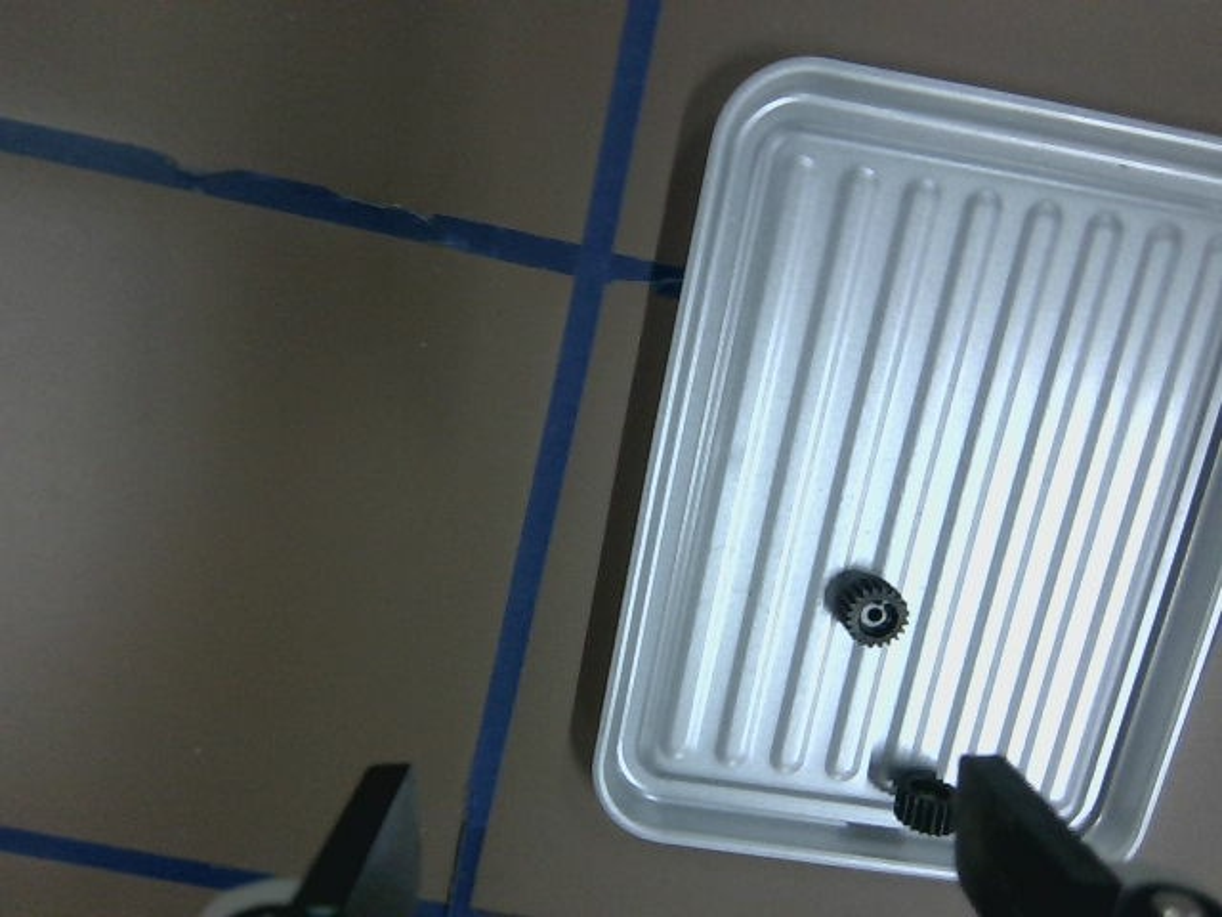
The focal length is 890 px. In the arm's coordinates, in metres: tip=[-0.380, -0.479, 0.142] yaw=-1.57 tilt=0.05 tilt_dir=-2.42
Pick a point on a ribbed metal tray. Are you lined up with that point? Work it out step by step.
Ribbed metal tray: pixel (944, 383)
Spot straight below the gripper: (637, 570)
Gap right in the picture ~ 0.102 m
Gap up in the picture ~ 0.060 m
Picture right, in the arm's axes = (cos(yaw), sin(yaw)) = (cos(-1.57), sin(-1.57)) = (0.001, -1.000)
Picture up, in the arm's axes = (-sin(yaw), cos(yaw)) = (1.000, 0.001)
Move = gap right * picture right + gap up * picture up = 0.102 * (0.001, -1.000) + 0.060 * (1.000, 0.001) = (0.060, -0.102) m
Target = tip + move = (-0.380, -0.479) + (0.060, -0.102) = (-0.320, -0.581) m
Length of the move = sqrt(0.060**2 + (-0.102)**2) = 0.118 m
Lined up (within 0.02 m)? 0.118 >= 0.02, so no
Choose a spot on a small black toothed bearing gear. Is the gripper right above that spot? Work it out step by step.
Small black toothed bearing gear: pixel (871, 610)
Spot straight below the gripper: (637, 570)
Gap right in the picture ~ 0.080 m
Gap up in the picture ~ -0.017 m
Picture right, in the arm's axes = (cos(yaw), sin(yaw)) = (cos(-1.57), sin(-1.57)) = (0.001, -1.000)
Picture up, in the arm's axes = (-sin(yaw), cos(yaw)) = (1.000, 0.001)
Move = gap right * picture right + gap up * picture up = 0.080 * (0.001, -1.000) + (-0.017) * (1.000, 0.001) = (-0.017, -0.080) m
Target = tip + move = (-0.380, -0.479) + (-0.017, -0.080) = (-0.397, -0.559) m
Length of the move = sqrt((-0.017)**2 + (-0.080)**2) = 0.082 m
Lined up (within 0.02 m)? 0.082 >= 0.02, so no
